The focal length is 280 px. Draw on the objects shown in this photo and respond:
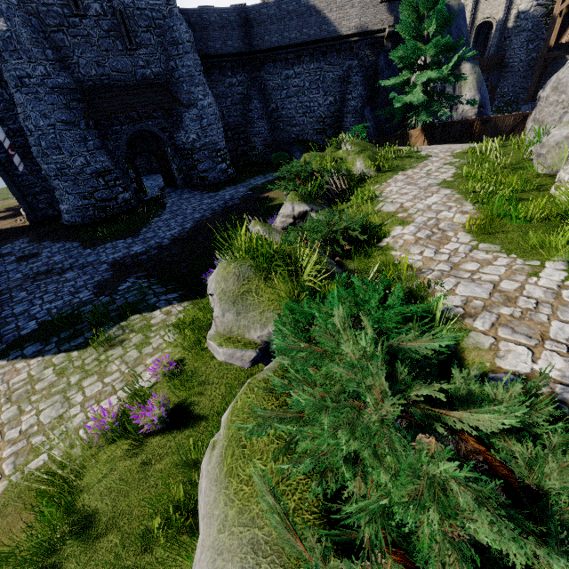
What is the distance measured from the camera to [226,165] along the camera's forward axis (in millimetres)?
22234

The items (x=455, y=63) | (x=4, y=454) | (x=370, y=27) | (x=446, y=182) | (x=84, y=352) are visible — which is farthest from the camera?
(x=370, y=27)

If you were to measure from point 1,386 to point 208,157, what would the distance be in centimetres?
1876

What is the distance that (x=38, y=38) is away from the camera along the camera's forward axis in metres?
13.8

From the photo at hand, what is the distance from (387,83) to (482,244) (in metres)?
16.8

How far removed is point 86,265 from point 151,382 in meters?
8.93

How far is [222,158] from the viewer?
862 inches

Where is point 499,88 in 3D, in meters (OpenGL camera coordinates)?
(22.94, 20.94, -30.39)

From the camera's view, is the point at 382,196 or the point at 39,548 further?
the point at 382,196

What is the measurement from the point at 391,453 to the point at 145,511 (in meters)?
3.95

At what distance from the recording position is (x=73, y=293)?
9.94m

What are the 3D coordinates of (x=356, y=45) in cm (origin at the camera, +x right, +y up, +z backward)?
(530, 1746, -2081)

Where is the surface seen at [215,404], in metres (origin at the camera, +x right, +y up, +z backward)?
(-1.22, -2.14, -5.05)

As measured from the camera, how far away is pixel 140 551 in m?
3.54

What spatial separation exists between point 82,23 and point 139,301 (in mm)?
16537

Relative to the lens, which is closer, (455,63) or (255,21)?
(455,63)

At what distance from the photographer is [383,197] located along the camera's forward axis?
26.7 ft

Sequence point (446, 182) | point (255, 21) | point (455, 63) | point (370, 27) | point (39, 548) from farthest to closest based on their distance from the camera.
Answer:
point (255, 21), point (370, 27), point (455, 63), point (446, 182), point (39, 548)

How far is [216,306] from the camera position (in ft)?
15.9

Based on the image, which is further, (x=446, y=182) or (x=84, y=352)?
(x=446, y=182)

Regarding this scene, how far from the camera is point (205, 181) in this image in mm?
21453

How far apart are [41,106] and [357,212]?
1746 cm

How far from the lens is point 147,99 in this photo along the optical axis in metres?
17.5
